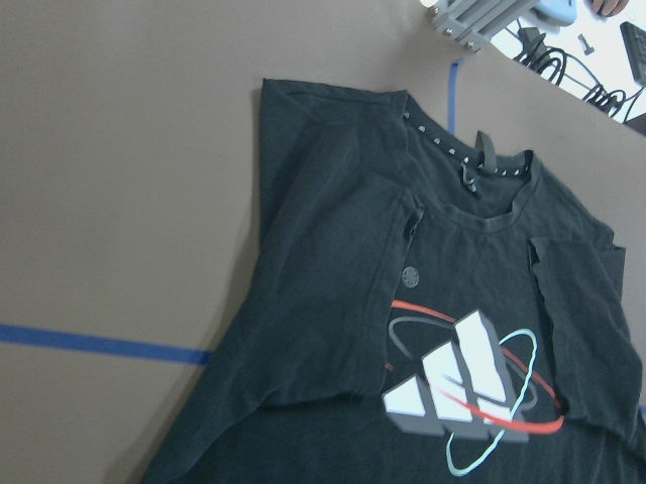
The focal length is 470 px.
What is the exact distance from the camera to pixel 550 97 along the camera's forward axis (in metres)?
0.594

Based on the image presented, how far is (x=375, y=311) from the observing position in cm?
37.8

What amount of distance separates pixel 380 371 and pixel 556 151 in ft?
1.277

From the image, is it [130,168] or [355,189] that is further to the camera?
[355,189]

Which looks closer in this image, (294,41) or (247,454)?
(247,454)

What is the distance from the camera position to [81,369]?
0.273 metres

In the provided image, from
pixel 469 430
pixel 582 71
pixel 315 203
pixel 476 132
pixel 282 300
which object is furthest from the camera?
pixel 582 71

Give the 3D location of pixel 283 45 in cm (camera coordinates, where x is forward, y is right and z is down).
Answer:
(40.4, -3.5, -17.2)

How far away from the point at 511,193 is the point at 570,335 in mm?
160

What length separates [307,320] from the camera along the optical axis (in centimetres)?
34.2

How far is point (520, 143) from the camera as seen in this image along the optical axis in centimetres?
53.9

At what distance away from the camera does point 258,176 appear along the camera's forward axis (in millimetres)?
363

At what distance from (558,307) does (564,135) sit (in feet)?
0.766

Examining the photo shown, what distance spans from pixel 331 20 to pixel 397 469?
1.286 feet

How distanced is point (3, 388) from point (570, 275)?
506 millimetres

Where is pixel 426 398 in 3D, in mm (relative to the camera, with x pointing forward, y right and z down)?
(385, 84, 126)

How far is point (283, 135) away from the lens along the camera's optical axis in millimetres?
374

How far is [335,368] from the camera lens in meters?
0.338

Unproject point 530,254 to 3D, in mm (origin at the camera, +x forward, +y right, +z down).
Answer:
(494, 218, 10)

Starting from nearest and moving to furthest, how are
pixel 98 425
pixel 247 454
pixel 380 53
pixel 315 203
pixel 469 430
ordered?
pixel 98 425, pixel 247 454, pixel 315 203, pixel 469 430, pixel 380 53

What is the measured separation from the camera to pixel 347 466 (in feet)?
1.101

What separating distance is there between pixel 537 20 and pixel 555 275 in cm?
55.6

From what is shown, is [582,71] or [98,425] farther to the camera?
[582,71]
